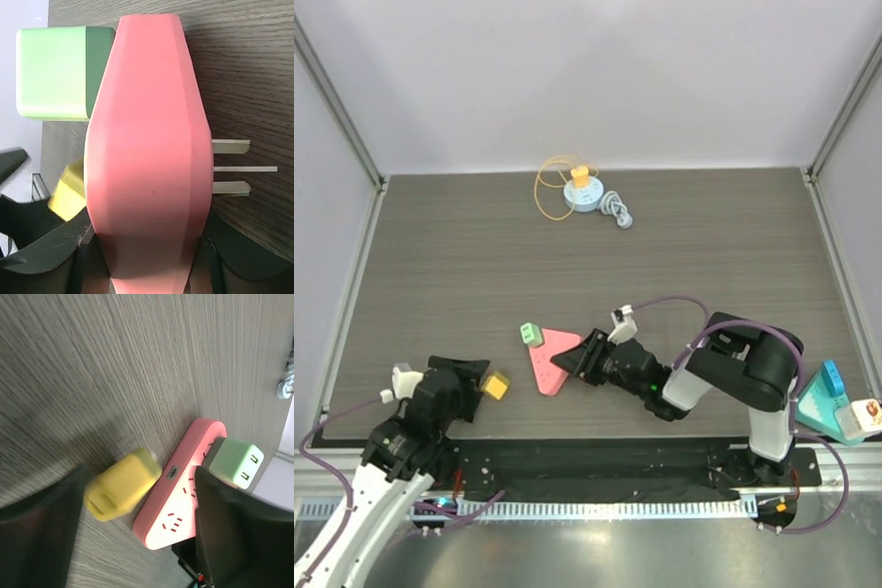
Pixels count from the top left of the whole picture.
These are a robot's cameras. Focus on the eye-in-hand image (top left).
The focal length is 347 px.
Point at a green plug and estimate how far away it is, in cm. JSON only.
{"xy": [55, 72], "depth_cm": 15.5}
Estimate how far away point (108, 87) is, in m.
0.10
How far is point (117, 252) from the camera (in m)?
0.10
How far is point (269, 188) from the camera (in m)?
0.13
